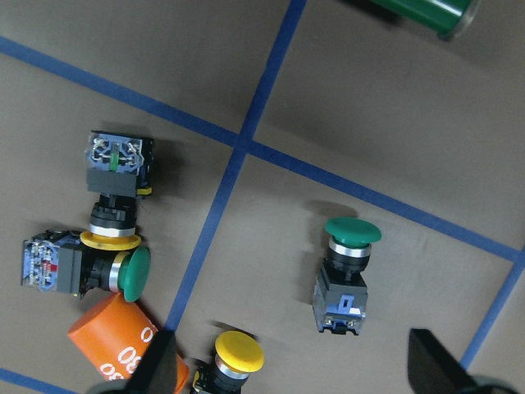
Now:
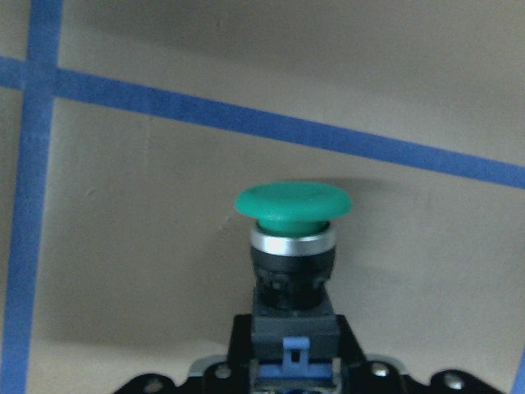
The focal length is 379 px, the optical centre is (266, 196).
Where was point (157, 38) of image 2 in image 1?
[301, 134]
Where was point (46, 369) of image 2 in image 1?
[205, 284]
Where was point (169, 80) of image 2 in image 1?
[302, 155]
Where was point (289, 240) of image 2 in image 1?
[348, 248]
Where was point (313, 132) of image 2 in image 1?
[368, 194]
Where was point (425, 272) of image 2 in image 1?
[415, 284]
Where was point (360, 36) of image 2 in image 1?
[405, 150]
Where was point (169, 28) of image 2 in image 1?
[308, 130]
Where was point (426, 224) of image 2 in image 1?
[421, 257]
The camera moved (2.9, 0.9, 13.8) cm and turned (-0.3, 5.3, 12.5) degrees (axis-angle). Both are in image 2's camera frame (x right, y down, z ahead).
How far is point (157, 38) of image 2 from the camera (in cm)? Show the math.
Same point in image 1: (301, 134)
Lens distortion: small
With the camera's turn undone = (301, 134) rotated by (0.3, -5.3, -12.5) degrees = (252, 130)
Parallax in x = 252 - 157 = 95 px
Pixels from centre = 252 - 266 = -14 px
Depth = (focal length * move right - pixels from centre * move ahead) / parallax = (379 * 2.9 - (-14) * 13.8) / 95 = (1099.1 - (-193.2)) / 95 = 1292.3 / 95 = 13.6 cm
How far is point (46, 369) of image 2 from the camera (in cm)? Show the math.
Same point in image 1: (205, 284)
Lens distortion: small
With the camera's turn undone = (205, 284) rotated by (0.3, -5.3, -12.5) degrees = (190, 299)
Parallax in x = 190 - 46 = 144 px
Pixels from centre = 190 - 266 = -76 px
Depth = (focal length * move right - pixels from centre * move ahead) / parallax = (379 * 2.9 - (-76) * 13.8) / 144 = (1099.1 - (-1048.8)) / 144 = 2147.9 / 144 = 14.9 cm
